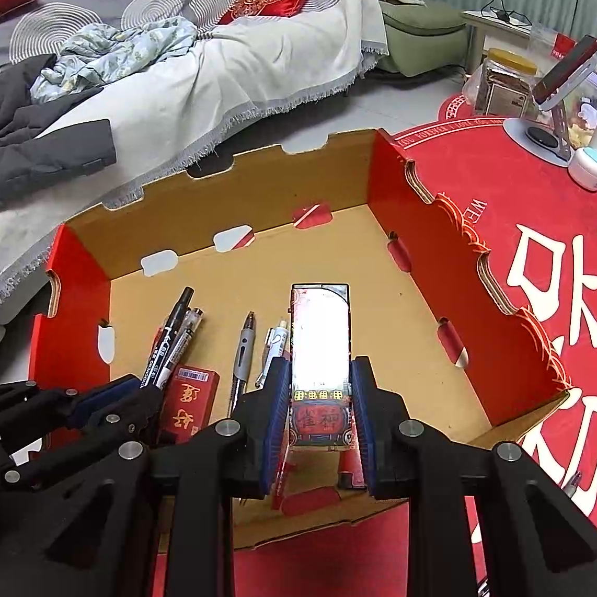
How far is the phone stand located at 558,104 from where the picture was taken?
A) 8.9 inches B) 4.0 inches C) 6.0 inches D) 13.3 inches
D
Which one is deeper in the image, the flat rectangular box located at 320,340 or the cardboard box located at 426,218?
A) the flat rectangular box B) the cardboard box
B
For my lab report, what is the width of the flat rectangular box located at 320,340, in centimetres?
2.2 centimetres
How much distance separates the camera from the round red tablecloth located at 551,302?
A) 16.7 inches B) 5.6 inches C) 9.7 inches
C
